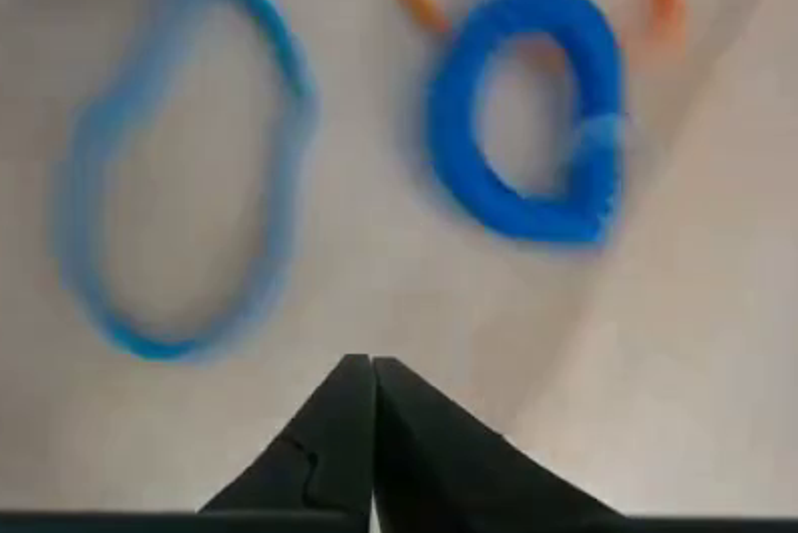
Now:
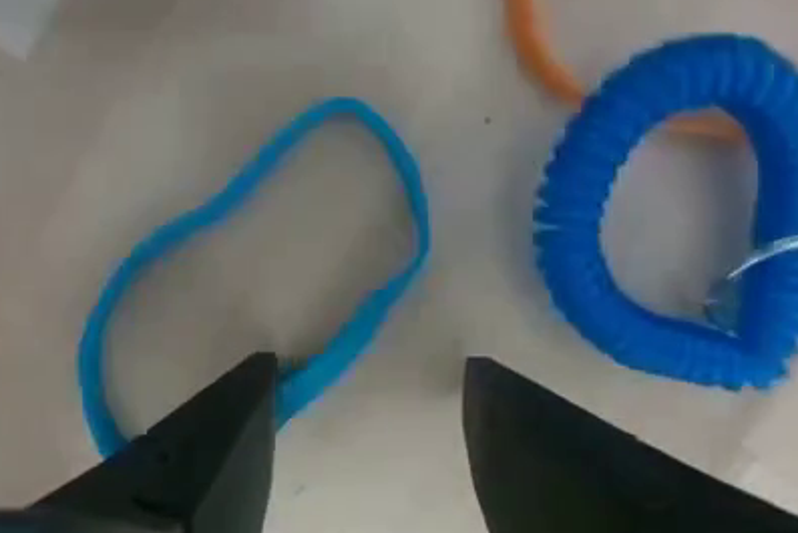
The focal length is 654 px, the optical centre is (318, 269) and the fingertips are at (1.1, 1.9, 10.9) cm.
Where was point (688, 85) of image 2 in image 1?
[526, 14]
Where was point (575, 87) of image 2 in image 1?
[446, 21]
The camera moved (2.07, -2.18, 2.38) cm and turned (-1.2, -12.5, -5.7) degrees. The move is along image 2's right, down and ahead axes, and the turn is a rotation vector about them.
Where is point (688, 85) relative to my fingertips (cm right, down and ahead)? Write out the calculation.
Match in image 1: (526, 14)
Lens distortion: small
Without the rotation = (526, 14) rotated by (1.2, 12.5, 5.7) degrees = (730, 2)
Parallax in y = 2 − 85 = -83 px
Pixels from centre = 2 − 269 = -267 px
Depth = (focal length × move down − pixels from centre × move ahead) / parallax = (654 × (-2.18) − (-267) × 2.38) / (-83) = (-1425.72 − (-635.46)) / (-83) = -790.26 / (-83) = 9.5 cm
Right of the camera = (x − centre x) × depth / focal length = (688 − 318) × 9.5 / 654 = 5.4 cm
Down from the camera = (y − centre y) × depth / focal length = (85 − 269) × 9.5 / 654 = -2.7 cm
Offset = (right, down, depth) − fingertips = (5.4, -2.7, 9.5) − (1.1, 1.9, 10.9) = (4.3, -4.6, -1.4) cm
Between the fingers? no
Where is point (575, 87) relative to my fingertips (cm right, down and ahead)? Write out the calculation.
Match in image 1: (446, 21)
Lens distortion: small
Without the rotation = (446, 21) rotated by (1.2, 12.5, 5.7) degrees = (633, 8)
Parallax in y = 8 − 87 = -79 px
Pixels from centre = 8 − 269 = -261 px
Depth = (focal length × move down − pixels from centre × move ahead) / parallax = (654 × (-2.18) − (-261) × 2.38) / (-79) = (-1425.72 − (-621.18)) / (-79) = -804.54 / (-79) = 10.2 cm
Right of the camera = (x − centre x) × depth / focal length = (575 − 318) × 10.2 / 654 = 4.0 cm
Down from the camera = (y − centre y) × depth / focal length = (87 − 269) × 10.2 / 654 = -2.8 cm
Offset = (right, down, depth) − fingertips = (4.0, -2.8, 10.2) − (1.1, 1.9, 10.9) = (2.9, -4.7, -0.7) cm
Between the fingers? no
